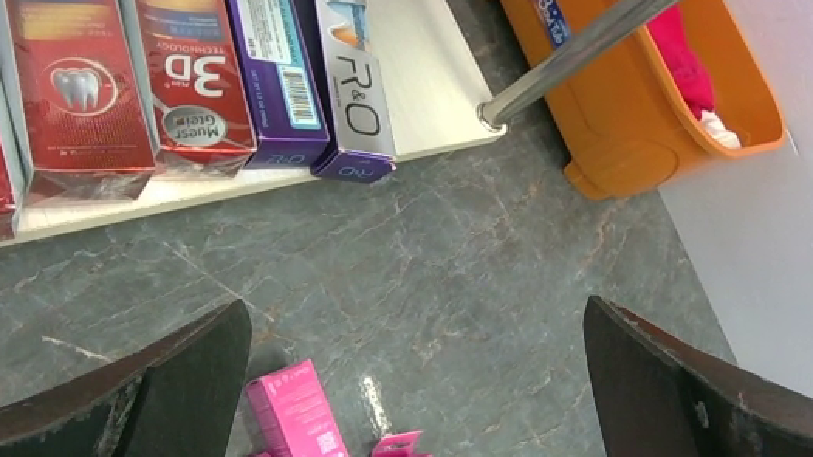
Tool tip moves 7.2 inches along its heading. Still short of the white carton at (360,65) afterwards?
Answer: yes
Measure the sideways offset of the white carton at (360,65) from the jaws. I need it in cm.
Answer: left: 4.2
